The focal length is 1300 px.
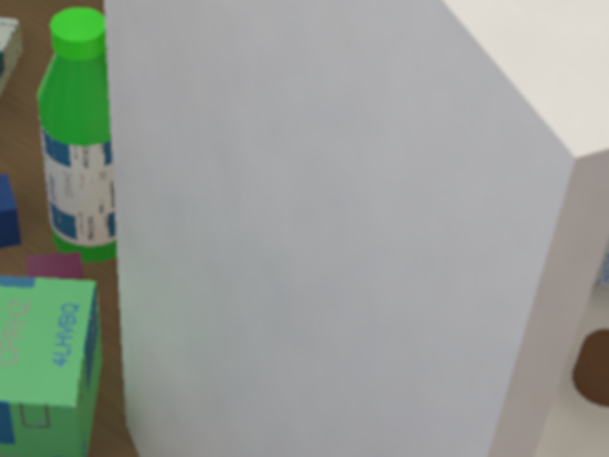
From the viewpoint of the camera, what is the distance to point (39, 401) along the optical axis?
0.64 metres

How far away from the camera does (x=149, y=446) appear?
2.197ft

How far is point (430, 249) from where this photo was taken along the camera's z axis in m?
0.29

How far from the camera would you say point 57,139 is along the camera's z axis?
731 millimetres

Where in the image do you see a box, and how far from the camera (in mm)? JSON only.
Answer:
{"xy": [10, 379], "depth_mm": 647}

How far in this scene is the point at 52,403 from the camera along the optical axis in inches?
25.14

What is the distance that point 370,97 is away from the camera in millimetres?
299

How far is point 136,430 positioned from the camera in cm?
69.2

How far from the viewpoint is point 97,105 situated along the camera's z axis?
0.72 metres
